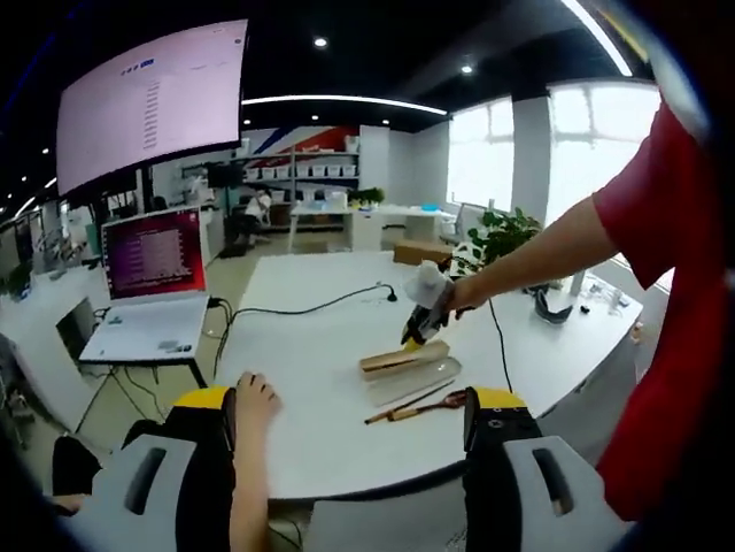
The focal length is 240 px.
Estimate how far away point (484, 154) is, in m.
3.270
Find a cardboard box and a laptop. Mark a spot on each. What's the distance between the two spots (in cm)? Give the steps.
Cardboard box: pixel (409, 252), depth: about 120.8 cm
Laptop: pixel (152, 252), depth: about 47.4 cm
Offset across the image: about 81.1 cm
Depth offset = 120.8 - 47.4 = 73.4 cm
Distance = sqrt(offset across the image^2 + depth offset^2) = sqrt(81.1^2 + 73.4^2) = 109.4 cm
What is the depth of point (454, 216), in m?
3.628
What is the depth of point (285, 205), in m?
5.109
